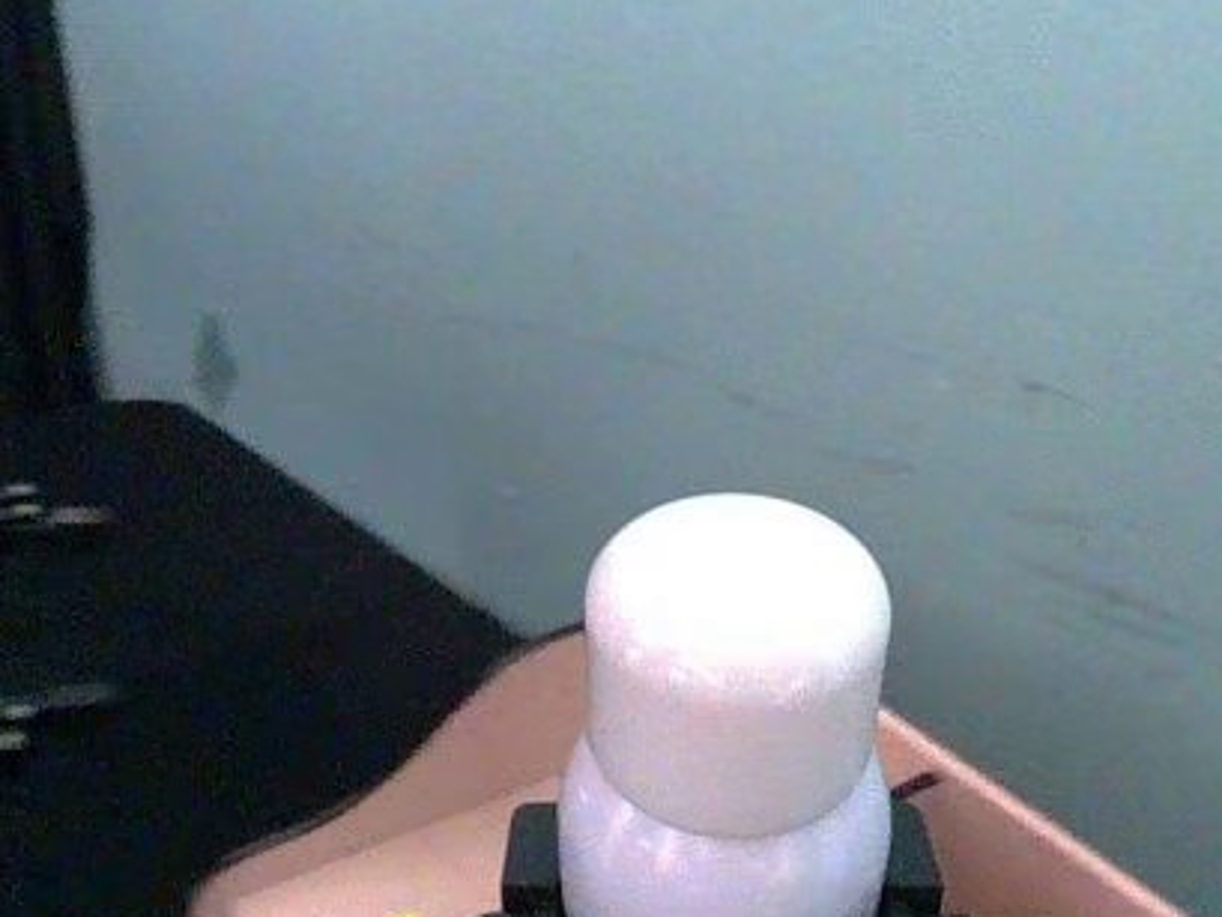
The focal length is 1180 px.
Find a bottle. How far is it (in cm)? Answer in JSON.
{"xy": [724, 796], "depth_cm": 12.1}
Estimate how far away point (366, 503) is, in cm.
72.7
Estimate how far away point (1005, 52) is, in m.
0.360
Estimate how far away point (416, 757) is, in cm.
35.9
